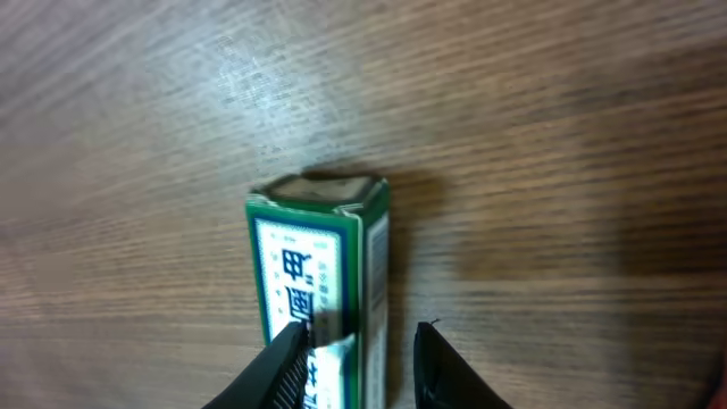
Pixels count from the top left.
Operator check: the white printed label at x=299, y=249 left or right of TCP?
left

lateral offset of the box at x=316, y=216 from the gripper fingers? In inches, please. Use signs: + is right.
-0.4

